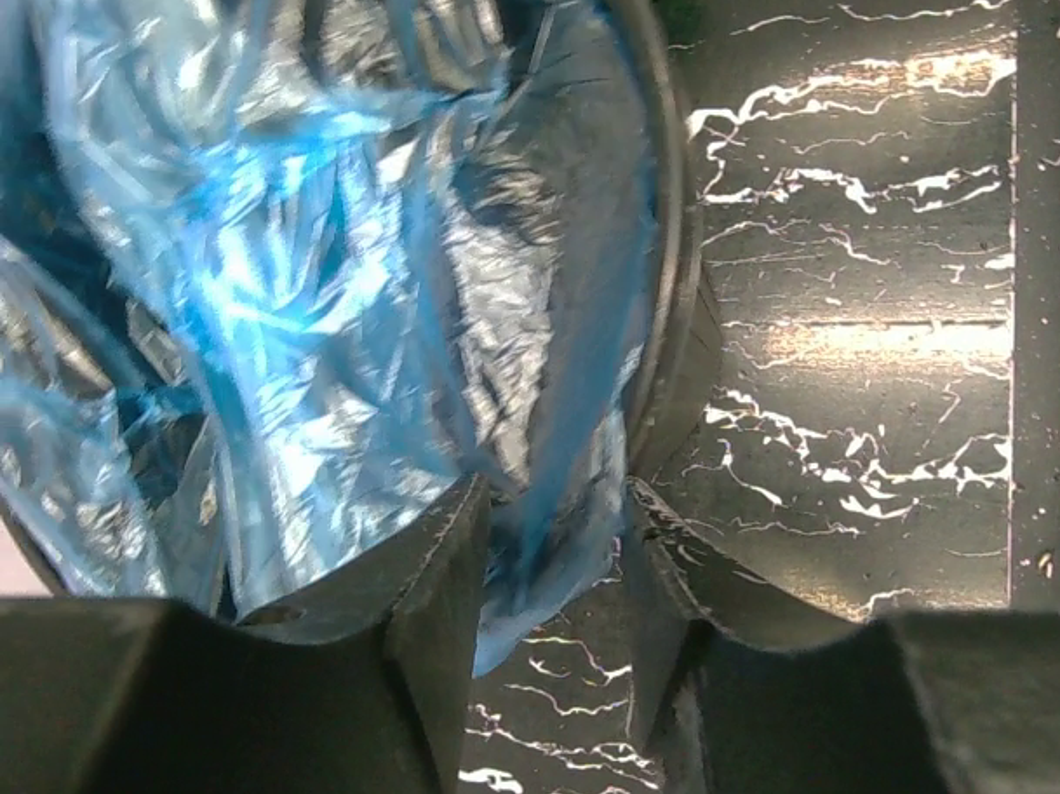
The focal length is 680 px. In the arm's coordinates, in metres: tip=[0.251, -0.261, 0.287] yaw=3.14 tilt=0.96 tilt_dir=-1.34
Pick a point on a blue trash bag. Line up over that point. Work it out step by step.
Blue trash bag: at (326, 230)
Spot straight below the gripper: (550, 494)
Offset right in the image ≈ -0.062 m
Offset up in the image ≈ 0.065 m
Image right, in the arm's axes = (cos(yaw), sin(yaw)) = (cos(3.14), sin(3.14)) = (-1.000, 0.002)
Image up, in the arm's axes = (-sin(yaw), cos(yaw)) = (-0.002, -1.000)
Move = offset right × image right + offset up × image up = -0.062 × (-1.000, 0.002) + 0.065 × (-0.002, -1.000) = (0.062, -0.065) m
Target = tip + move = (0.251, -0.261) + (0.062, -0.065) = (0.313, -0.326) m
Distance to move = √(0.062² + (-0.065)²) = 0.090 m
Lined up to begin with (within 0.02 m)? 0.090 ≥ 0.02, so no
